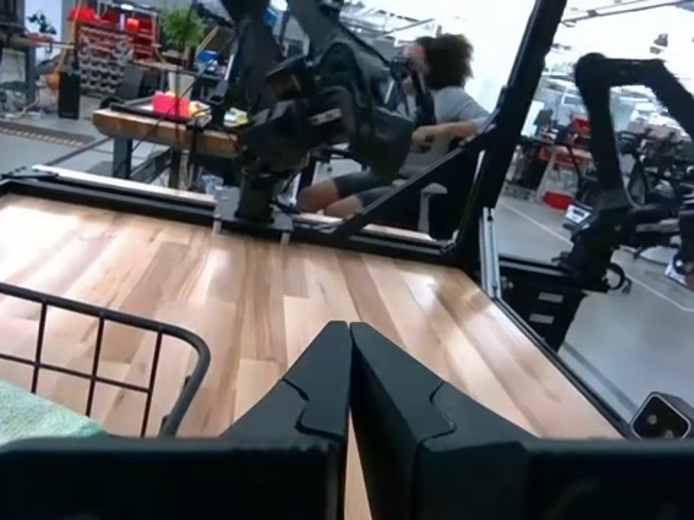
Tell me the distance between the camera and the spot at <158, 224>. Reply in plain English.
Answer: The camera is 0.699 meters from the spot at <158, 224>.
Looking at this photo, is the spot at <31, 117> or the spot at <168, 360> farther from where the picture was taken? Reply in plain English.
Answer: The spot at <31, 117> sits farther back.
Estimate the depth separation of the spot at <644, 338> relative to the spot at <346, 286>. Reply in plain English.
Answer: The spot at <644, 338> is 2.550 meters farther back.
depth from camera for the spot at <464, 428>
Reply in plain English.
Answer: That's 0.061 meters.
